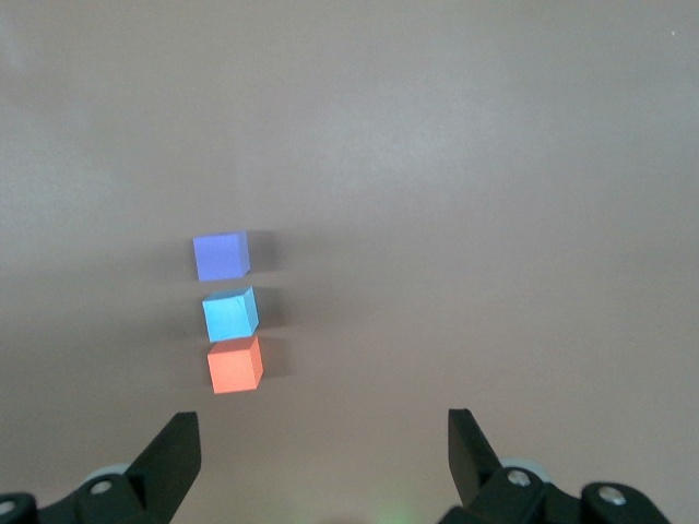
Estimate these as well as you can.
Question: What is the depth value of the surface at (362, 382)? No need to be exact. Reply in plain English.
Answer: I'd estimate 68 cm.

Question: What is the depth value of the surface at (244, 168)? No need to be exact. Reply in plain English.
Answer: I'd estimate 61 cm.

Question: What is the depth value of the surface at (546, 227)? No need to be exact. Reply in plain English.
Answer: I'd estimate 64 cm.

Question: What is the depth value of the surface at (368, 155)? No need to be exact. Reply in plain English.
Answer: I'd estimate 61 cm.

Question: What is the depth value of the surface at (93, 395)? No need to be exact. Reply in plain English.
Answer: I'd estimate 67 cm.

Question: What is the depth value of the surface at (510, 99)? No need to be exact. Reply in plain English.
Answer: I'd estimate 60 cm.

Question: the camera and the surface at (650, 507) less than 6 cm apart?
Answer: no

